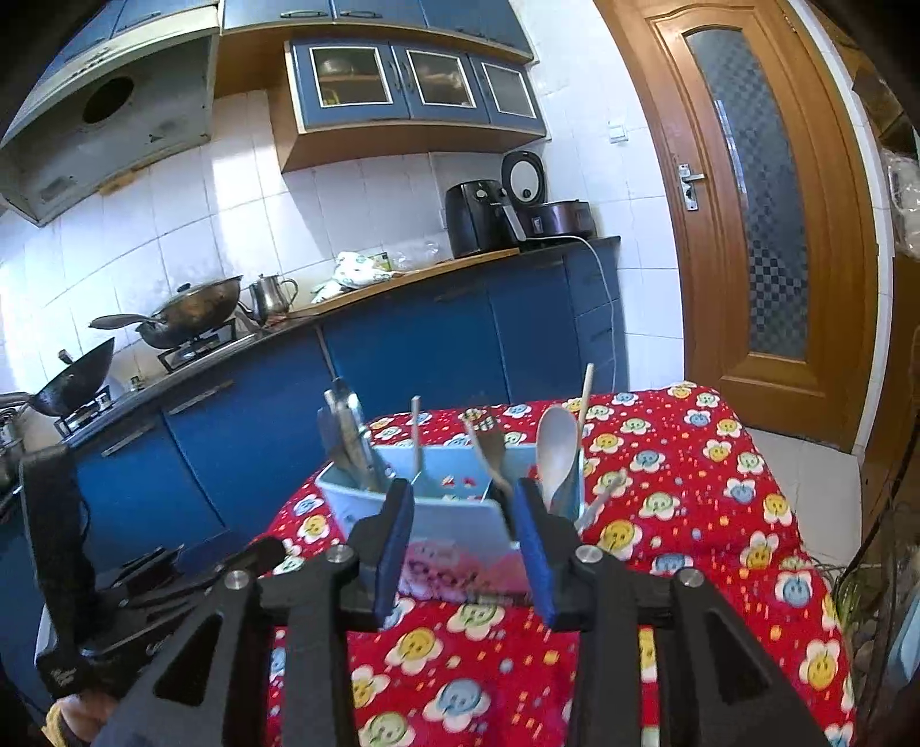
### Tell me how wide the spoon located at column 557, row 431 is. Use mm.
26 mm

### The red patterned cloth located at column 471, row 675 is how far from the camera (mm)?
182 mm

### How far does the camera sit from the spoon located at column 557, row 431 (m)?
0.224 m

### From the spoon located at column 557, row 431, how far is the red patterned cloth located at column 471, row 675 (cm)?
17.7 cm

